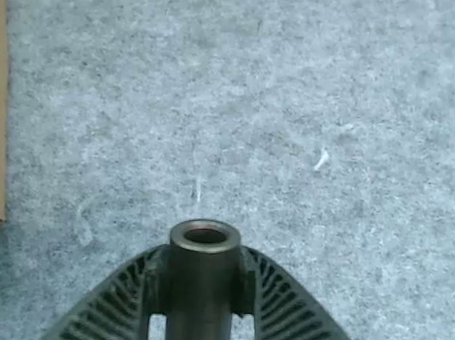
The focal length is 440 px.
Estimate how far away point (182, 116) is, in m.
0.212
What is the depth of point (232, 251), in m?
0.112
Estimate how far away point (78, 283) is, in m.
0.192
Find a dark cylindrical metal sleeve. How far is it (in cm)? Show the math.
Pixel: (203, 259)
Opposite edges: (170, 290), (231, 295)
Size in pixels = sqrt((231 - 170)^2 + (295 - 290)^2) = 61 px
True size ≈ 1.6 cm
Distance from the camera = focal length * true size / size in pixels = 440 * 1.6 / 61 = 11.5 cm
